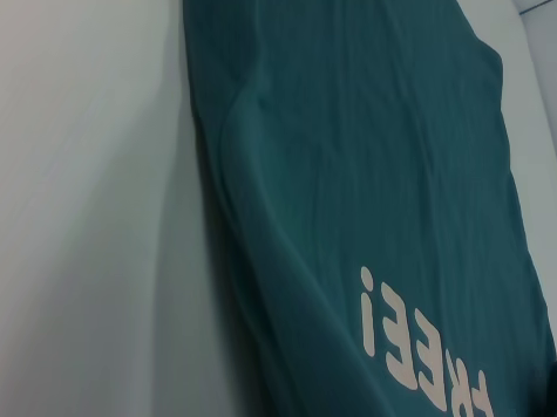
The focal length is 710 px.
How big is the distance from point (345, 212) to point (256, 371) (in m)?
0.129

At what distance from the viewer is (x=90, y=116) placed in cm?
22.9

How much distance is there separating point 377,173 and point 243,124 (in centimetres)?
16.1

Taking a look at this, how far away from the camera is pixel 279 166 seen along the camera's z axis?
12.72 inches

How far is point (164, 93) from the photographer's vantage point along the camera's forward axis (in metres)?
0.269

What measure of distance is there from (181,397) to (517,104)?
79.2 centimetres

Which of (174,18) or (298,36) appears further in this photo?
(298,36)

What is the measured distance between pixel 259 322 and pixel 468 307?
269mm

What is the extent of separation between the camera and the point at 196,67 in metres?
0.285

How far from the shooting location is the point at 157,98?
263mm

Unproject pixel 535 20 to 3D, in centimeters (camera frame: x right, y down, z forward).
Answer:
(41.3, -30.4, 117.9)

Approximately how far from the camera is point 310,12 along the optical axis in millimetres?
417

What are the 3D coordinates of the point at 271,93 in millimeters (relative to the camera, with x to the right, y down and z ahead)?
(-3, -55, 339)

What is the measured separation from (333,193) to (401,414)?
4.44 inches

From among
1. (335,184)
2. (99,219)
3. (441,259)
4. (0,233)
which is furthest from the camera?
(441,259)

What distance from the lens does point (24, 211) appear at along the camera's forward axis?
193 millimetres

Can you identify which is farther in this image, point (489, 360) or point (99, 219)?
point (489, 360)

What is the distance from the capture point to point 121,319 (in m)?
0.212

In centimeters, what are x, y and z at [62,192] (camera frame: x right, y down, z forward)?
(-6.3, -0.5, 20.8)

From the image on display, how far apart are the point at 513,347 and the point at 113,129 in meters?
0.413

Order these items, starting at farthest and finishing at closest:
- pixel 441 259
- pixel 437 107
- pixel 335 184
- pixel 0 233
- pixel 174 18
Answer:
pixel 437 107 > pixel 441 259 > pixel 335 184 > pixel 174 18 > pixel 0 233

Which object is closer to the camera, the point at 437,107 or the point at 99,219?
the point at 99,219

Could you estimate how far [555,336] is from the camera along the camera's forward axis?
2.262ft
